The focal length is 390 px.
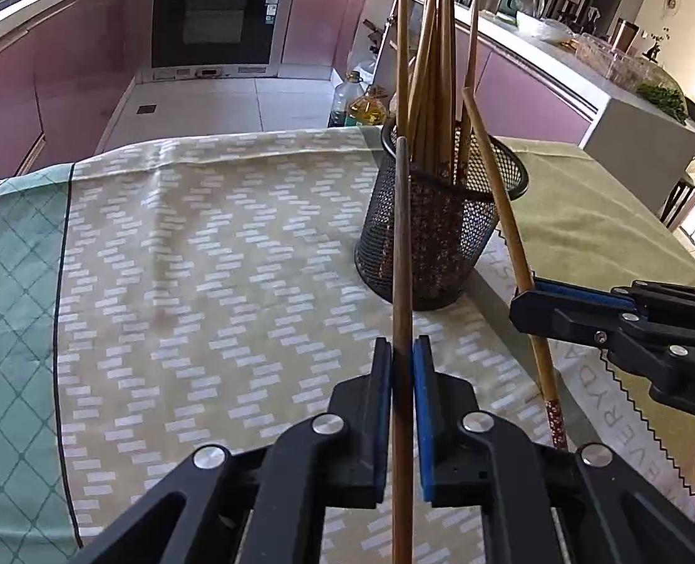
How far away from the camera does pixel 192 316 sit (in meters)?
0.217

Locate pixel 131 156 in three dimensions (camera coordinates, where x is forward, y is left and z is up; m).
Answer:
(0.277, 0.186, 0.100)

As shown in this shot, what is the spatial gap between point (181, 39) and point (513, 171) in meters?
2.365

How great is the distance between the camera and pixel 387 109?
1648 millimetres

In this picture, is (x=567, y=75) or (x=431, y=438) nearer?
(x=431, y=438)

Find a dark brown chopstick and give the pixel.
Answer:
[402,245]

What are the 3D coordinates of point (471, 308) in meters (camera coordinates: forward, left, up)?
(0.259, -0.086, -0.019)

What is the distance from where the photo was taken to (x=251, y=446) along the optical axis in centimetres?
17.6

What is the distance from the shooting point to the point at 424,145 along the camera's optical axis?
0.226 meters

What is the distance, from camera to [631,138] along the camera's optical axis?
0.663 metres

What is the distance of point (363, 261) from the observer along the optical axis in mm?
257

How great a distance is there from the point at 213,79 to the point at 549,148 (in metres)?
2.216

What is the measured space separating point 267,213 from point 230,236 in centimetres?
3.8

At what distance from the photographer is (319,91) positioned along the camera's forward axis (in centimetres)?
216.4

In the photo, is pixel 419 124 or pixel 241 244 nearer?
pixel 419 124

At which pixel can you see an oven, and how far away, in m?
[218,13], 1.747 m

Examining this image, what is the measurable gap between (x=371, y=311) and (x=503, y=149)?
5.33 inches

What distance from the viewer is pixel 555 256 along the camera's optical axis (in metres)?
0.316

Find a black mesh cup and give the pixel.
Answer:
(434, 226)

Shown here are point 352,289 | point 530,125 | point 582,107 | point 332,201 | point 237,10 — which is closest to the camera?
point 352,289
